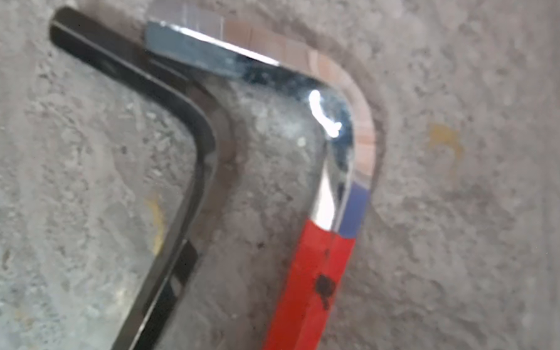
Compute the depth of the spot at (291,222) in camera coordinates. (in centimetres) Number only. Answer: 9.1
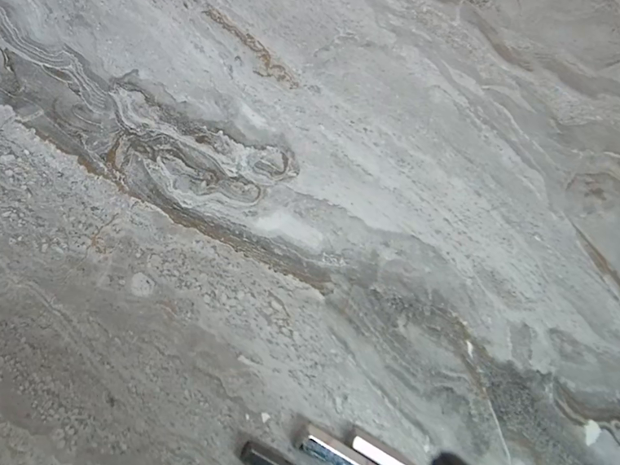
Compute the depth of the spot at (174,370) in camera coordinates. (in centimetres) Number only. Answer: 22.4
